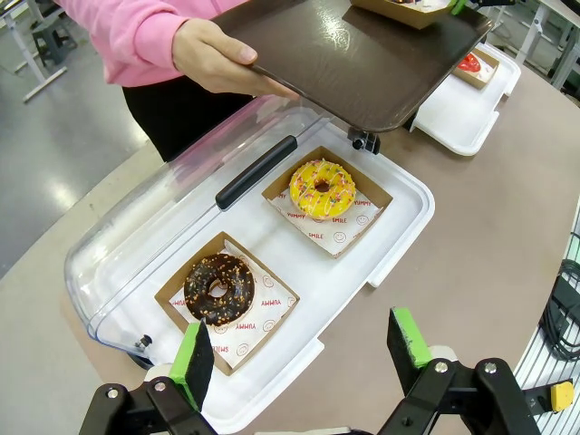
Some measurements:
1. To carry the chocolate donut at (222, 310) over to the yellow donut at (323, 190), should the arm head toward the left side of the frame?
no
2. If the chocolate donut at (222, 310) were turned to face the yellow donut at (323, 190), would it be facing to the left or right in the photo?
right
